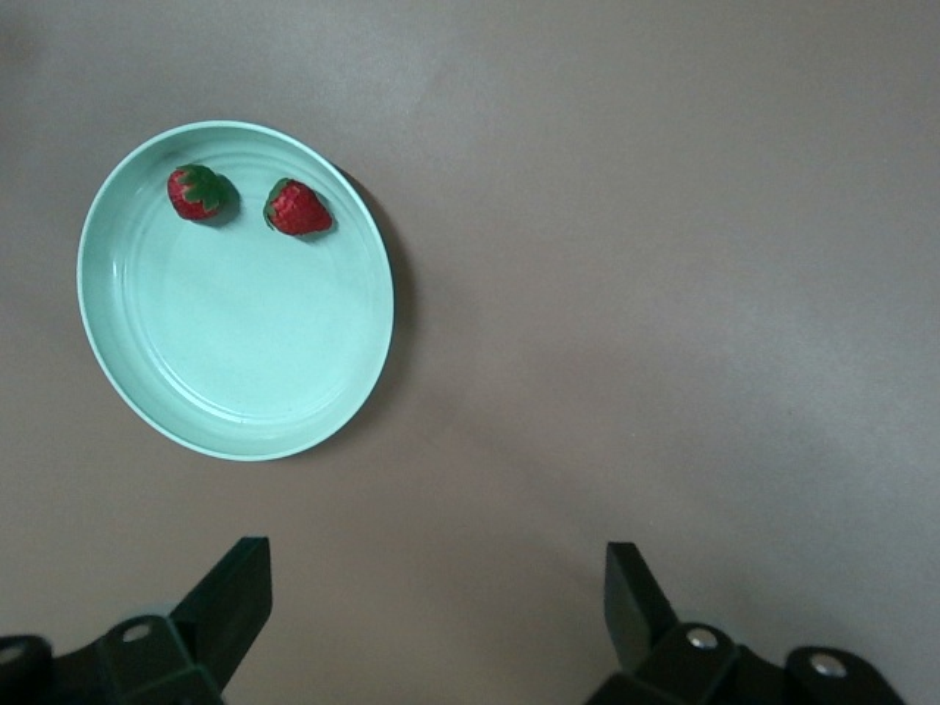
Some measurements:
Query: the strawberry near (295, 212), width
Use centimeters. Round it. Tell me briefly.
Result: Side to side, the width of the strawberry near (295, 212) is about 4 cm.
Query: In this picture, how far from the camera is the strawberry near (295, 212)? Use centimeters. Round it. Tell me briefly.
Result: Seen from the camera, the strawberry near (295, 212) lies at a depth of 31 cm.
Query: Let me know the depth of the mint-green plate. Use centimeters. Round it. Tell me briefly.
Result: In camera coordinates, the mint-green plate has a depth of 36 cm.
